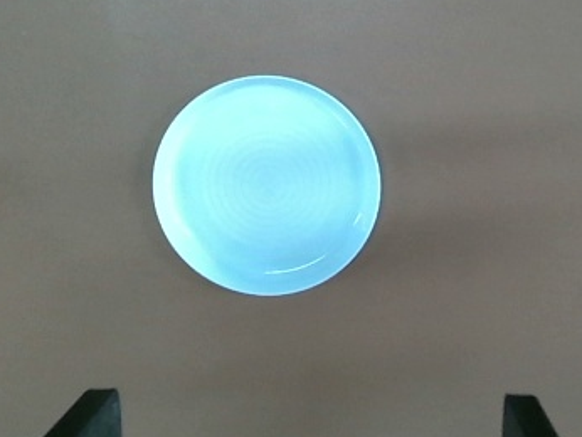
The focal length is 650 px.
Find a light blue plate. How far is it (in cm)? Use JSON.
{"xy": [264, 162], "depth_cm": 54.4}
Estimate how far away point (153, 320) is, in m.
0.568
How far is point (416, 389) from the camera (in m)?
0.599
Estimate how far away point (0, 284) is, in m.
0.553
